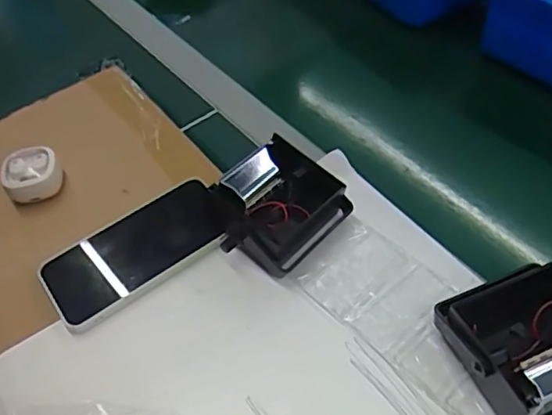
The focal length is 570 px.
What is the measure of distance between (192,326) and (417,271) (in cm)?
18.2

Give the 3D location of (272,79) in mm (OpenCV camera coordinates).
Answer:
(-5, -176, 786)

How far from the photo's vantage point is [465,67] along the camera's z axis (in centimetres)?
73.1

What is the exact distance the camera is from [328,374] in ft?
1.331

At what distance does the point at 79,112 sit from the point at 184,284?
10.71 inches

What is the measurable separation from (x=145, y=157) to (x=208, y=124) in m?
0.078

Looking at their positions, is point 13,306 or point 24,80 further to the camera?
point 24,80

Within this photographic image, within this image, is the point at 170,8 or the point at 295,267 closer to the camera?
the point at 295,267

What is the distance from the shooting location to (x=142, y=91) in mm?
640

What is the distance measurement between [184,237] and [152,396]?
0.132m

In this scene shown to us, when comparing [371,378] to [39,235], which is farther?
[39,235]

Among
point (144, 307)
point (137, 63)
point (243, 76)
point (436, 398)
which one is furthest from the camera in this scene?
point (243, 76)

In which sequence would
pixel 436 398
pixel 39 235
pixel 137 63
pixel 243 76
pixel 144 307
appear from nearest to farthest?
1. pixel 436 398
2. pixel 144 307
3. pixel 39 235
4. pixel 137 63
5. pixel 243 76

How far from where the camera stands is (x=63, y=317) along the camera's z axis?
444mm

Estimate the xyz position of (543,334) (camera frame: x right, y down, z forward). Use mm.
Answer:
(191, 90, 407)

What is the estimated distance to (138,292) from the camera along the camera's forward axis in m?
0.449

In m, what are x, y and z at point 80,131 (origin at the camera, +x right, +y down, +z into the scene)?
(-0.205, -0.079, 0.598)

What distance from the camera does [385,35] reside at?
0.738 meters

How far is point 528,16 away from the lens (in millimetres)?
640

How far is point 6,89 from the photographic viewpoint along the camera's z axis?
0.840m

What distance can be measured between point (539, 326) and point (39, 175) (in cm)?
43.6

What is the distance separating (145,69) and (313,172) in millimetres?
267

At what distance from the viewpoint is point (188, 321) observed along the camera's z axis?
43.4 centimetres
